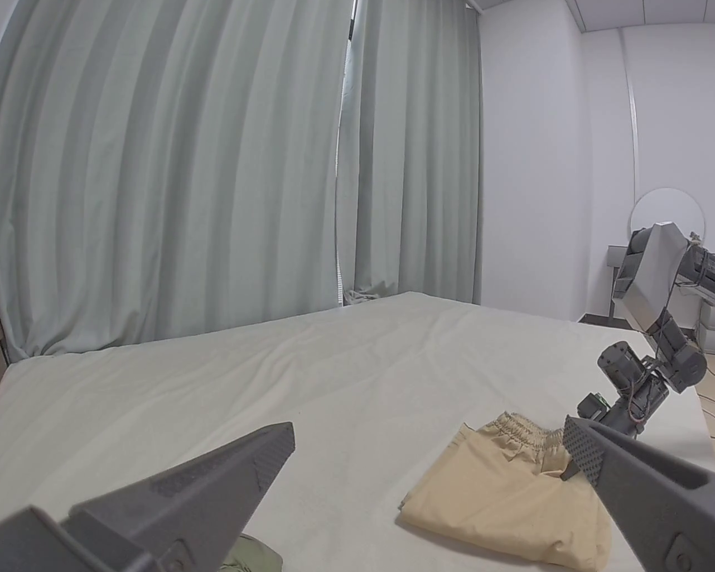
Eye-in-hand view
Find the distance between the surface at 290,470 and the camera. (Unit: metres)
I'd estimate 0.413 m.

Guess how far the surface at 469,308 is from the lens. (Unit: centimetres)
136.2 cm, roughly.

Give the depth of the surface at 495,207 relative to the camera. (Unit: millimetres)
About 2072 mm.

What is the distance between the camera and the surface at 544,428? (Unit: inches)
Its depth is about 17.1 in.

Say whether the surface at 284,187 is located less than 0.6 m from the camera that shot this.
no

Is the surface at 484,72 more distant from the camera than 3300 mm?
no

